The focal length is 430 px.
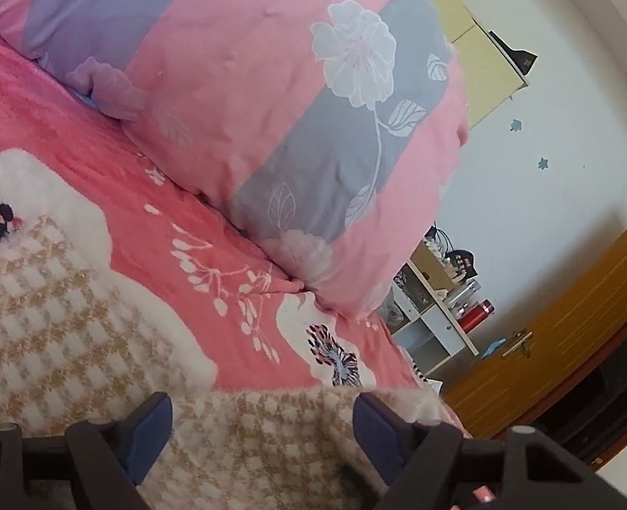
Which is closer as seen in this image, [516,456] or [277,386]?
[516,456]

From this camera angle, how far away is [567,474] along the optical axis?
0.231 feet

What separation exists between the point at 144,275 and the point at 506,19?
2.609 m

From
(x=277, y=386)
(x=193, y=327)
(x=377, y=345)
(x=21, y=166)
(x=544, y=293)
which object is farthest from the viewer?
(x=544, y=293)

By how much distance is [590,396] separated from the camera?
2599 mm

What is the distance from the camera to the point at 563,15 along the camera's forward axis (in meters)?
2.049

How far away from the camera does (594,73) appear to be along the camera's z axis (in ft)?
6.957

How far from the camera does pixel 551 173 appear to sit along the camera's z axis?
2270 mm

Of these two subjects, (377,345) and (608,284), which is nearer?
(377,345)

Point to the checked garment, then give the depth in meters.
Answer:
[38, 367], 0.116 meters

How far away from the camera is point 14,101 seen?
26.3 cm

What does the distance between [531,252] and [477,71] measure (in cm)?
112.0

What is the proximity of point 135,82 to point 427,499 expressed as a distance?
0.411 m

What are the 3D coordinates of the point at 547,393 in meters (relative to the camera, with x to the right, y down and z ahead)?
(1.539, 0.840, 2.420)

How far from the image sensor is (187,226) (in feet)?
1.294

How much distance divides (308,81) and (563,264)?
2.503 metres

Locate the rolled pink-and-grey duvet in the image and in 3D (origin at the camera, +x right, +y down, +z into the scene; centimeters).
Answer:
(259, 77), at (-4.7, -16.9, 38.6)

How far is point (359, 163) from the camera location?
1.553 feet

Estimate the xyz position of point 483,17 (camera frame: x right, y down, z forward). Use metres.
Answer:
(0.997, -1.365, 2.087)
